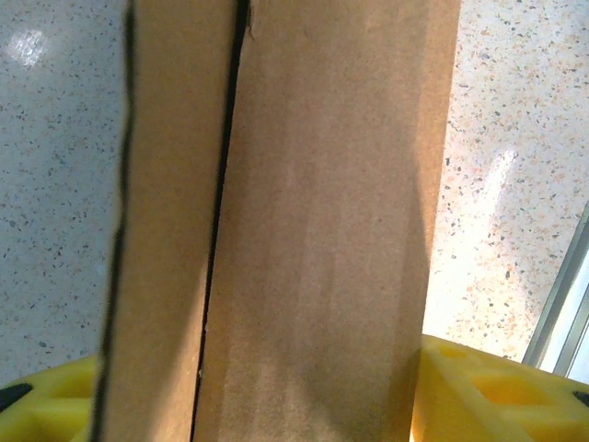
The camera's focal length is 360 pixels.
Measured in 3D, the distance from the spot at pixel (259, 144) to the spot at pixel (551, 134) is 25.1 cm.
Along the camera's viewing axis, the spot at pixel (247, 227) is 7.8 cm out.
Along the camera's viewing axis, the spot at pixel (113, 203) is 24.5 cm out.
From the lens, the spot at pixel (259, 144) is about 7.7 cm away.
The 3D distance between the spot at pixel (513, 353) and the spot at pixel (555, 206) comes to 10.2 cm.
